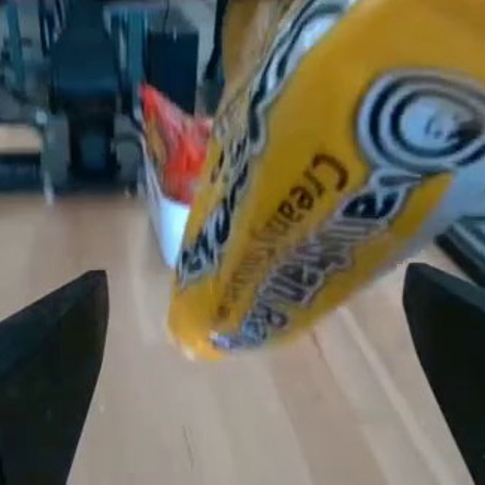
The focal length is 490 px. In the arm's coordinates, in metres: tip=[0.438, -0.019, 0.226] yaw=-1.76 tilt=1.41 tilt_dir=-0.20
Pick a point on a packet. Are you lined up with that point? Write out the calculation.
Packet: pixel (384, 142)
Going straight down, the gripper lands at: (253, 299)
Gap right in the picture ≈ 0.012 m
Gap up in the picture ≈ -0.020 m (measured in the arm's xy plane; from this camera angle, the point appears above the landing spot)
Picture right, in the arm's axes = (cos(yaw), sin(yaw)) = (cos(-1.76), sin(-1.76)) = (-0.188, -0.982)
Picture up, in the arm's axes = (-sin(yaw), cos(yaw)) = (0.982, -0.188)
Move = gap right × picture right + gap up × picture up = 0.012 × (-0.188, -0.982) + (-0.020) × (0.982, -0.188) = (-0.022, -0.008) m
Target = tip + move = (0.438, -0.019) + (-0.022, -0.008) = (0.416, -0.027) m
Distance to move = √((-0.022)² + (-0.008)²) = 0.023 m
Lined up (within 0.02 m)? 0.023 ≥ 0.02, so no
